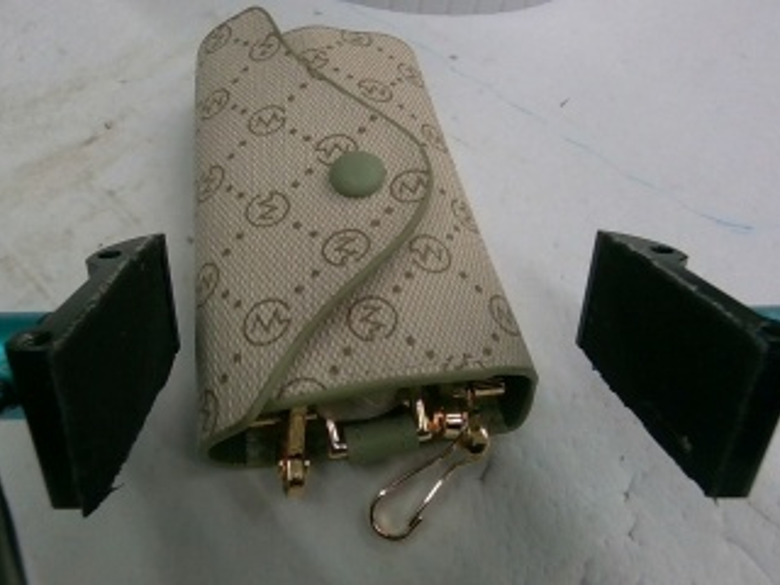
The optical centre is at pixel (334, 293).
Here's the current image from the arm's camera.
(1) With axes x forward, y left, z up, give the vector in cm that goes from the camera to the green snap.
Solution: (9.5, -0.4, 2.1)
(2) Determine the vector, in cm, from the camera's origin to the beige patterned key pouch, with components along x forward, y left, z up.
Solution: (8.7, -0.4, 0.4)
